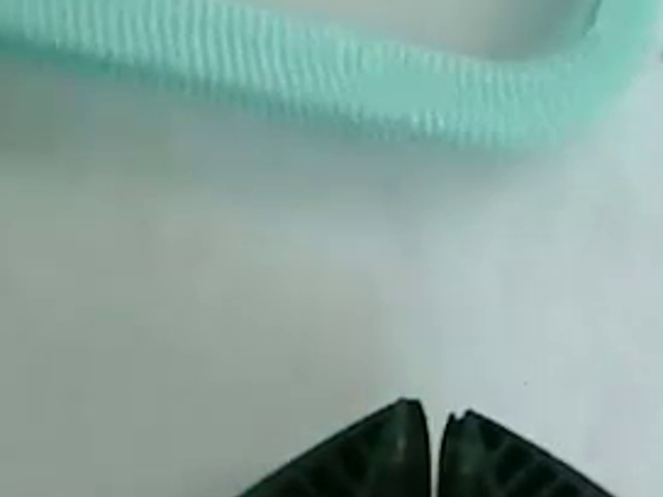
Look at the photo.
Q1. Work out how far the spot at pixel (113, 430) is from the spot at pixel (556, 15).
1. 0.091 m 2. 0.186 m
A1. 1

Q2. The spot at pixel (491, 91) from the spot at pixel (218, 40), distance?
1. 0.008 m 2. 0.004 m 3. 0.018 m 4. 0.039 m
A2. 4

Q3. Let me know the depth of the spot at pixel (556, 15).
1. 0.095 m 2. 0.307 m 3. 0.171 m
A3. 3

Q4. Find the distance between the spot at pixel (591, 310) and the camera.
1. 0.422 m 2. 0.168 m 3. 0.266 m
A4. 2

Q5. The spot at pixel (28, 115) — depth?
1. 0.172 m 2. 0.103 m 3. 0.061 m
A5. 1

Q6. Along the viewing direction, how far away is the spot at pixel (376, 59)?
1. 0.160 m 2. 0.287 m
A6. 1

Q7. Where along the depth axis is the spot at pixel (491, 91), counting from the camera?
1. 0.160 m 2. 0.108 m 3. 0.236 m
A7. 1

